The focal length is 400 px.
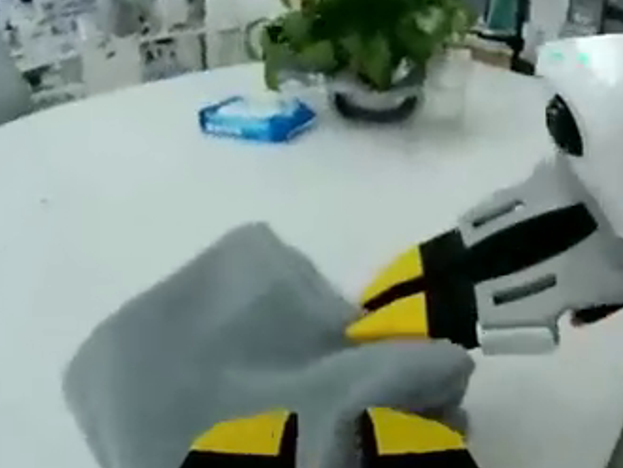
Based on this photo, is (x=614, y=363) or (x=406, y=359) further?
(x=614, y=363)

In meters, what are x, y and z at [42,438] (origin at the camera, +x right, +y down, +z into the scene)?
(-0.170, 0.127, 0.186)

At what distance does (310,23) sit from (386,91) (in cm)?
16.8

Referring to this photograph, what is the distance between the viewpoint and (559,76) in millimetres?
104

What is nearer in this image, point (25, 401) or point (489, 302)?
point (489, 302)

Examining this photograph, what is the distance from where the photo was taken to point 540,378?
23.8cm

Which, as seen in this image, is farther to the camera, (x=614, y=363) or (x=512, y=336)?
(x=614, y=363)

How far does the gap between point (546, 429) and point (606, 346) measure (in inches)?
4.50

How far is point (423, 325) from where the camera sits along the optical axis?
6.45 inches

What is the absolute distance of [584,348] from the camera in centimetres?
25.8

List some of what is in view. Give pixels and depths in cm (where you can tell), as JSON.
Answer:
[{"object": "grey towel", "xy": [248, 351]}, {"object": "potted plant", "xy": [365, 21], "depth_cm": 55.5}]

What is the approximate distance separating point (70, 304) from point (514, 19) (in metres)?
2.030

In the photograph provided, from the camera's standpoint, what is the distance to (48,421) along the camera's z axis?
0.197 meters

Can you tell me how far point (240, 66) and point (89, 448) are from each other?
3.892 feet

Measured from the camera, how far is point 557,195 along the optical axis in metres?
0.149

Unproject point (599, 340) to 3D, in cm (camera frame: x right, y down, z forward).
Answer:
(24.0, 8.8, 26.3)

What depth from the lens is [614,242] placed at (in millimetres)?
118

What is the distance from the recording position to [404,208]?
44.0 centimetres
